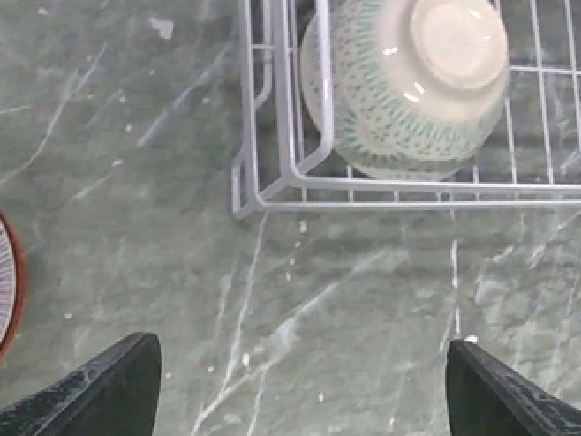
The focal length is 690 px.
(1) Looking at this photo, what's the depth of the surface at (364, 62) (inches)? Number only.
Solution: 13.0
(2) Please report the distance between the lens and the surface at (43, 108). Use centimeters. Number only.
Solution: 36.5
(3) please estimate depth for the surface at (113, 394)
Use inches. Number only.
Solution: 4.8
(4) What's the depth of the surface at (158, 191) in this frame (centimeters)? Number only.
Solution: 37.7
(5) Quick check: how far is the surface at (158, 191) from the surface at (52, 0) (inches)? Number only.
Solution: 4.5
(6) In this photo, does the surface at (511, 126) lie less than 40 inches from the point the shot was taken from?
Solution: yes
